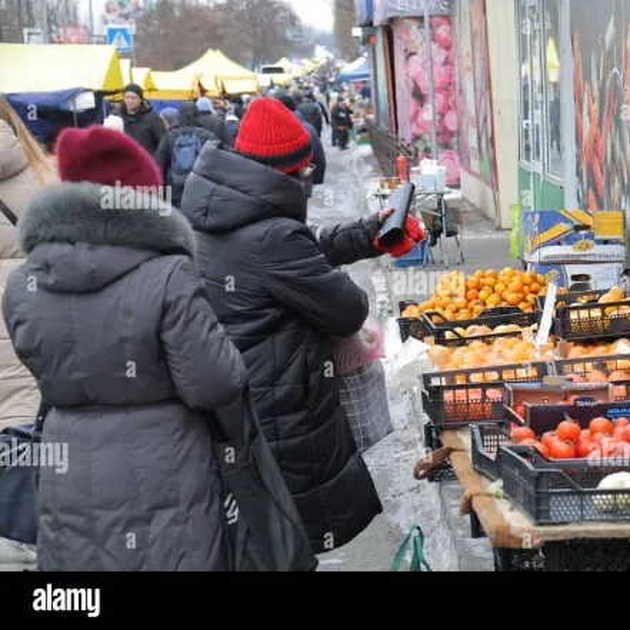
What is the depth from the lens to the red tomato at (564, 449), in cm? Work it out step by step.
Edge pixels: (550, 450), (576, 450)
Physical span across the line of sight ≈ 8.9 cm
Span in pixels = 576 - 550 = 26 px
Focal length ≈ 1300 px
Distance from the camera = focal length · physical span / span in pixels = 1300 · 8.9 / 26 = 445.0 cm
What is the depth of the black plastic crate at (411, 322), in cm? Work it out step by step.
Edge pixels: (403, 300), (403, 342)
Physical span across the line of sight ≈ 24.8 cm
Span in pixels = 342 - 300 = 42 px
Distance from the camera = focal length · physical span / span in pixels = 1300 · 24.8 / 42 = 767.6 cm
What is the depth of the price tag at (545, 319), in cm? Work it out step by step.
Edge pixels: (554, 283), (539, 347)
Physical span across the line of sight ≈ 33.4 cm
Span in pixels = √((554 - 539)² + (347 - 283)²) = 66 px
Distance from the camera = focal length · physical span / span in pixels = 1300 · 33.4 / 66 = 657.9 cm
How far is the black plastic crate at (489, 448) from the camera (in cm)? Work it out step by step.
Edge pixels: (490, 422), (490, 480)
Physical span across the line of sight ≈ 20.7 cm
Span in pixels = 480 - 422 = 58 px
Distance from the camera = focal length · physical span / span in pixels = 1300 · 20.7 / 58 = 464.0 cm
